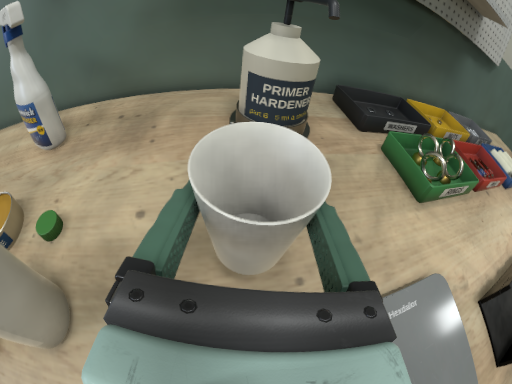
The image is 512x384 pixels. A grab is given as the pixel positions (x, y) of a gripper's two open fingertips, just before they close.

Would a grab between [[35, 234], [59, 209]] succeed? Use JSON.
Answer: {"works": true}

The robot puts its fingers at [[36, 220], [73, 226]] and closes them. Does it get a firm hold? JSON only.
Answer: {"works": true}

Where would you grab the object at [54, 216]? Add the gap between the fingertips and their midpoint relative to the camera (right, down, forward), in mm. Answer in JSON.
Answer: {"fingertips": [[38, 245], [65, 211]], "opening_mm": 58, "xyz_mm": [-244, 43, 191]}

